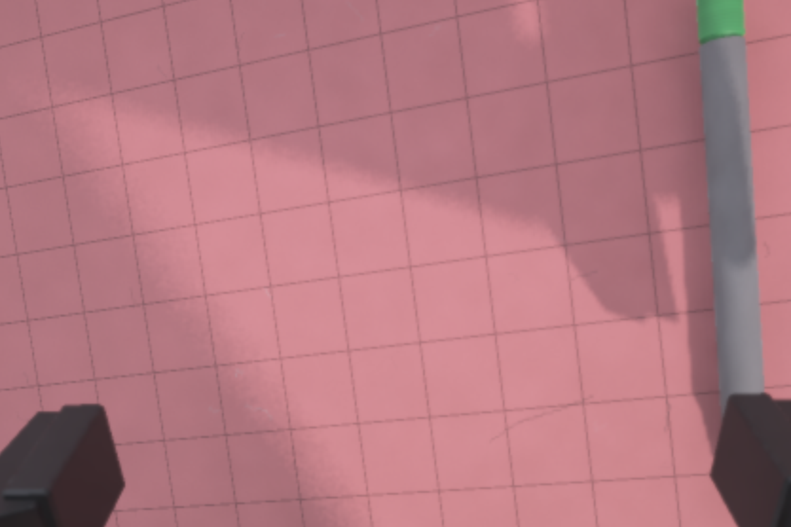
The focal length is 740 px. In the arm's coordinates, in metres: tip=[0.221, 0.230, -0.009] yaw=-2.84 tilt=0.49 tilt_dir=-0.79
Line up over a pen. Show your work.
Pen: pixel (731, 188)
Going straight down, the gripper lands at: (453, 408)
Offset right in the picture ≈ 0.050 m
Offset up in the picture ≈ 0.040 m
Picture right, in the arm's axes = (cos(yaw), sin(yaw)) = (cos(-2.84), sin(-2.84)) = (-0.955, -0.297)
Picture up, in the arm's axes = (-sin(yaw), cos(yaw)) = (0.297, -0.955)
Move = offset right × picture right + offset up × picture up = 0.050 × (-0.955, -0.297) + 0.040 × (0.297, -0.955) = (-0.036, -0.053) m
New position = tip + move = (0.221, 0.230) + (-0.036, -0.053) = (0.185, 0.177) m
Length of the move = √((-0.036)² + (-0.053)²) = 0.064 m
Lined up to begin with (within 0.02 m)? 0.064 ≥ 0.02, so no
